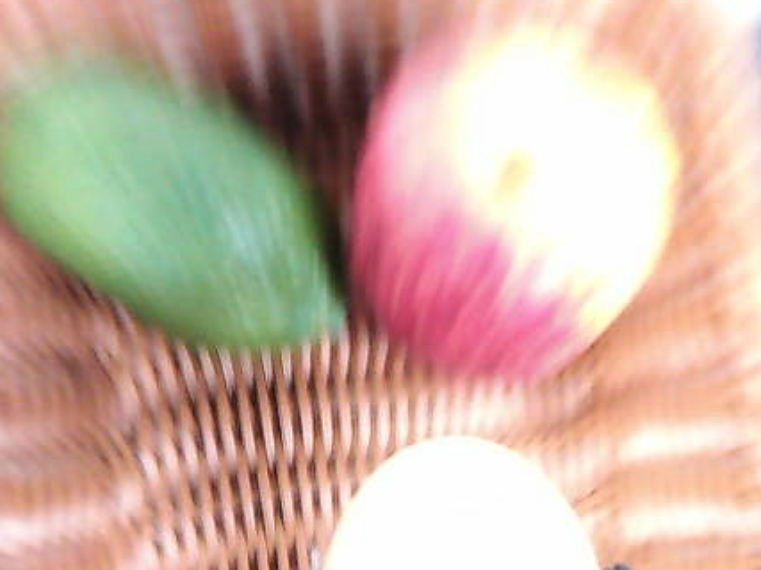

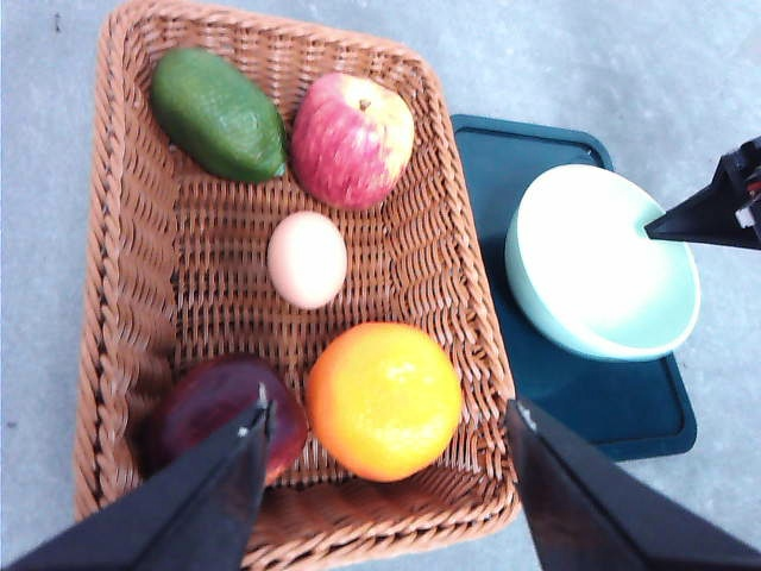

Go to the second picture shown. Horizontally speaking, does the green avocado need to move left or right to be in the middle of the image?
right
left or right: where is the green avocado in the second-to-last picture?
left
